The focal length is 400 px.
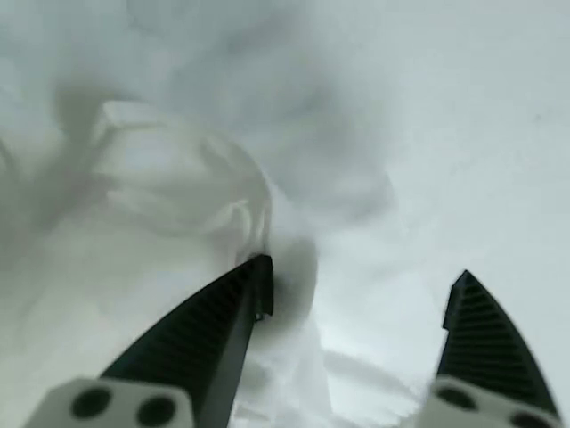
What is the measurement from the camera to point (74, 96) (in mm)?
140

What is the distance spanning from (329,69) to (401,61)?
0.031 m

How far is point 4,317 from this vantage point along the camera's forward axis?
14.4 centimetres

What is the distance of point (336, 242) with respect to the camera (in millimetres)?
167

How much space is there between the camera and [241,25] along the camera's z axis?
148 millimetres

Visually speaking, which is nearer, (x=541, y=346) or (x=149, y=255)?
(x=149, y=255)

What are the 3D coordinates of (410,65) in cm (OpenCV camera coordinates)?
(4.7, -6.1, 16.4)

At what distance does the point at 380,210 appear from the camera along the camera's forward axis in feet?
0.557

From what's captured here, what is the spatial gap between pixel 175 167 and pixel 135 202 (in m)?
0.020

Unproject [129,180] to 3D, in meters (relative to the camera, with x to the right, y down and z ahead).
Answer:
(-0.060, -0.012, 0.148)

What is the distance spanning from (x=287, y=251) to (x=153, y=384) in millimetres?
86

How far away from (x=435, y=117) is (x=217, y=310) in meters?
0.122

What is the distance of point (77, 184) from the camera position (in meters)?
0.144

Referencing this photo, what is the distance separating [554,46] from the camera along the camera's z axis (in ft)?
0.584

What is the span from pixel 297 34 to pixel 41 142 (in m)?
0.100

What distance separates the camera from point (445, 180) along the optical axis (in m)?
0.175

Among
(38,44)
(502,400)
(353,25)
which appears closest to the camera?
(502,400)

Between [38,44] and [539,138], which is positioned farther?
[539,138]

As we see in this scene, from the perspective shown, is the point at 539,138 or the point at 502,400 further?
the point at 539,138

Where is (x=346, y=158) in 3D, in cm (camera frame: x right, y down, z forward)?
(2.2, -2.3, 16.3)

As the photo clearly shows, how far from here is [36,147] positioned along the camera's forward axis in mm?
140

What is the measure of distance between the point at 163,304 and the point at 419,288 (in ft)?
0.356

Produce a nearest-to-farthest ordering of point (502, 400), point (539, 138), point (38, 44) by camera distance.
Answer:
point (502, 400) < point (38, 44) < point (539, 138)
